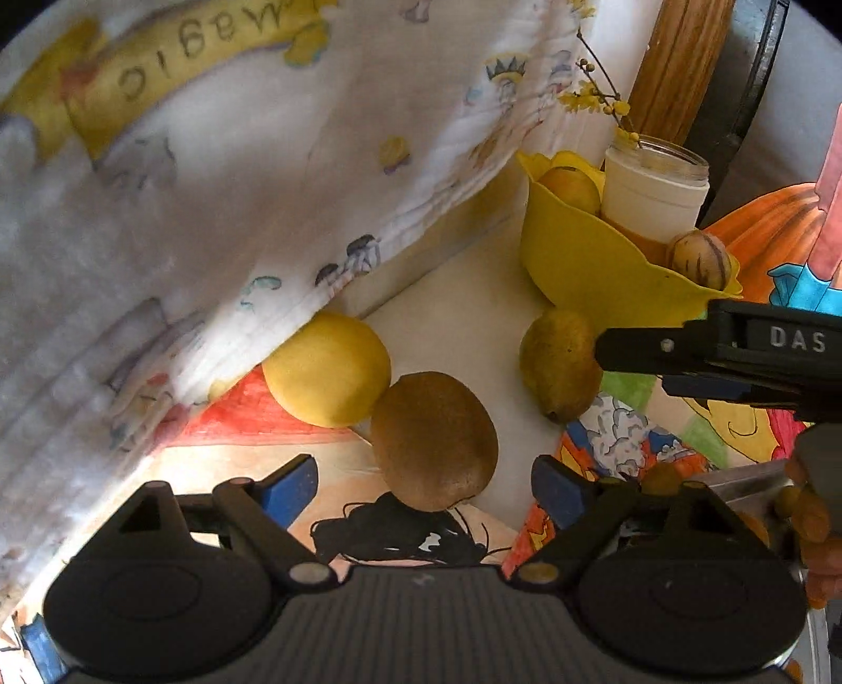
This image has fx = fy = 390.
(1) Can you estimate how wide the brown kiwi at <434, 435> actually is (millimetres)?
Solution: 52
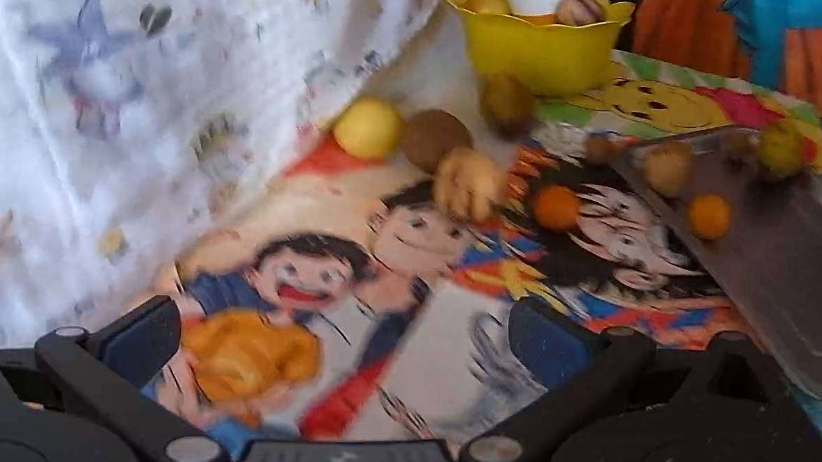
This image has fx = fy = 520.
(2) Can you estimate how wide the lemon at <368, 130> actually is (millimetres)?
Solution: 53
